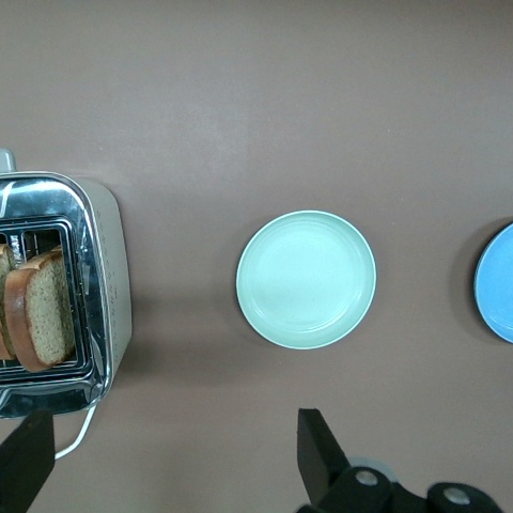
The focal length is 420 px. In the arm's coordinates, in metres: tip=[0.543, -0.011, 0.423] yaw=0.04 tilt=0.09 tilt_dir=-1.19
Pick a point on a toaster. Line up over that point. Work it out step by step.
Toaster: pixel (32, 211)
Where the gripper would land: (187, 254)
Offset right in the image: about -0.143 m
Offset up in the image: about 0.073 m
Image right, in the arm's axes = (cos(yaw), sin(yaw)) = (cos(0.04), sin(0.04)) = (0.999, 0.040)
Image up, in the arm's axes = (-sin(yaw), cos(yaw)) = (-0.040, 0.999)
Move = offset right * image right + offset up * image up = -0.143 * (0.999, 0.040) + 0.073 * (-0.040, 0.999) = (-0.146, 0.067) m
Goal = tip + move = (0.543, -0.011) + (-0.146, 0.067) = (0.397, 0.056) m
Distance to move = sqrt((-0.146)^2 + 0.067^2) = 0.161 m
Lined up already (within 0.02 m)? 0.161 >= 0.02, so no
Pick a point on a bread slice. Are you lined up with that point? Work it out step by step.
Bread slice: pixel (36, 293)
Where the gripper would land: (187, 254)
Offset right in the image: about -0.138 m
Offset up in the image: about -0.001 m
Image right, in the arm's axes = (cos(yaw), sin(yaw)) = (cos(0.04), sin(0.04)) = (0.999, 0.040)
Image up, in the arm's axes = (-sin(yaw), cos(yaw)) = (-0.040, 0.999)
Move = offset right * image right + offset up * image up = -0.138 * (0.999, 0.040) + (-0.001) * (-0.040, 0.999) = (-0.138, -0.007) m
Goal = tip + move = (0.543, -0.011) + (-0.138, -0.007) = (0.405, -0.018) m
Distance to move = sqrt((-0.138)^2 + (-0.007)^2) = 0.138 m
Lined up (within 0.02 m)? 0.138 >= 0.02, so no
